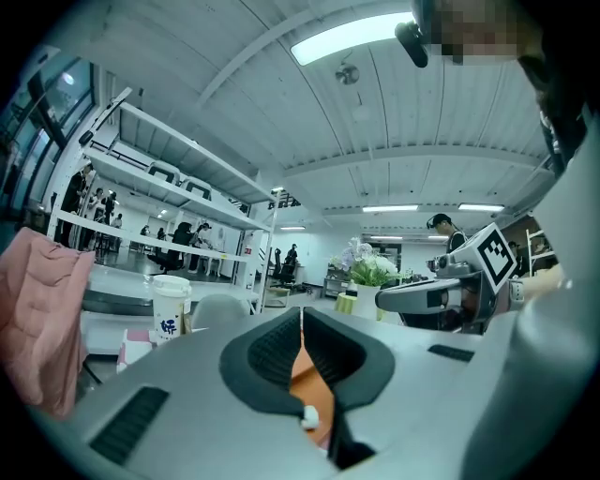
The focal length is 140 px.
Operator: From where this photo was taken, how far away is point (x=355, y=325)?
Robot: ~69 mm.
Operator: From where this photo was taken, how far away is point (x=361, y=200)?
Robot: ~3437 mm.
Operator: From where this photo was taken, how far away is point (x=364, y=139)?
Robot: ~1725 mm.
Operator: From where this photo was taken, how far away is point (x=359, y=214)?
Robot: ~3839 mm.
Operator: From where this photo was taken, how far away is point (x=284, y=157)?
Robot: ~2404 mm.
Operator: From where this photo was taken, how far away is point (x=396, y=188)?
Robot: ~2656 mm.
